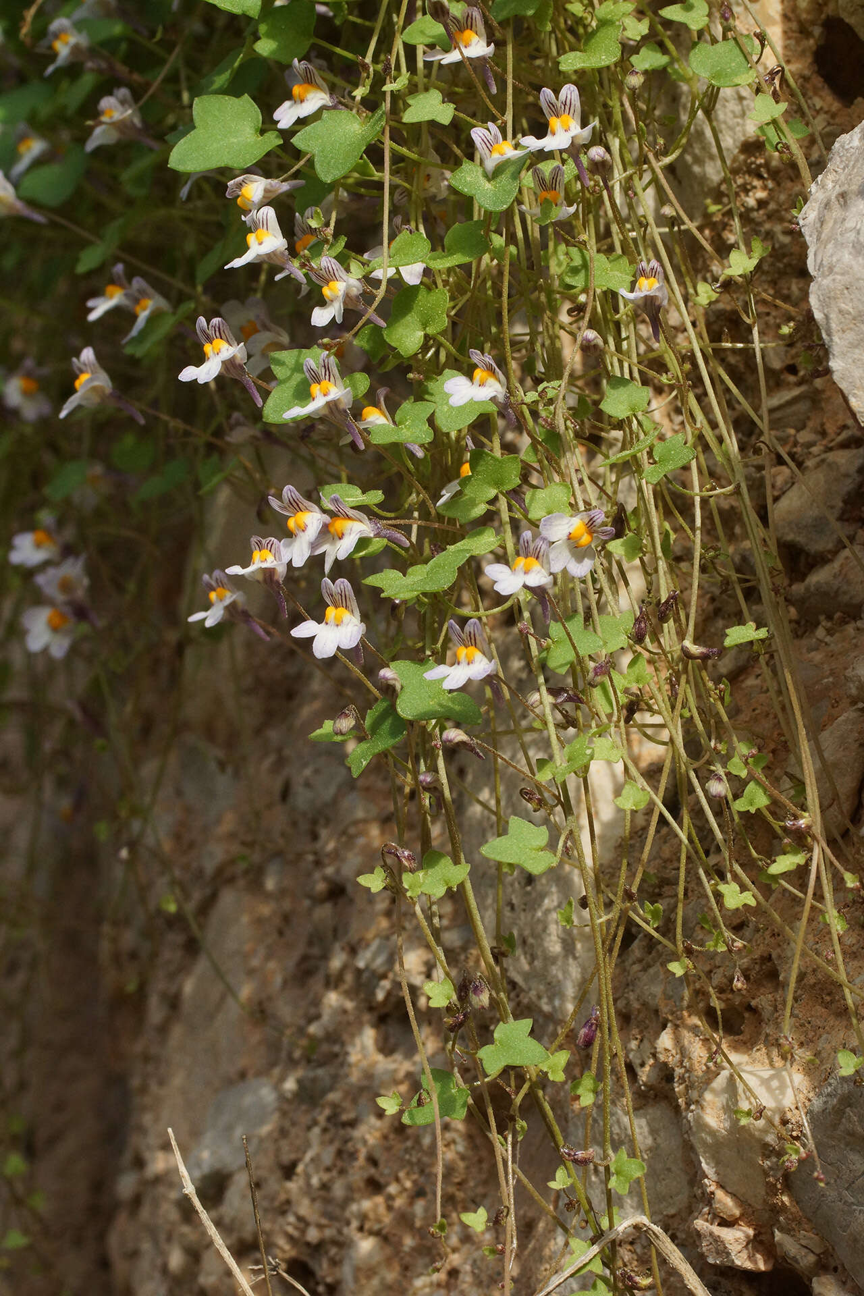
Input: So how far away from us is the limestone rock @ (x=732, y=1137) in this picture, in millimetres?
Output: 250 mm
Input: So how far away from us is the spot at pixel (x=714, y=3) in this picture, in millimetres?
Output: 275 mm
Input: So how far away from us is the white flower @ (x=649, y=293) in this picture, in millimetres?
Output: 261 mm
Input: So how far away from us is the spot at pixel (x=638, y=954) in this picture, in millimetres?
Output: 275 mm
Input: So how far away from us is the green leaf @ (x=433, y=572) in this picture, in millimetres?
Output: 254 mm
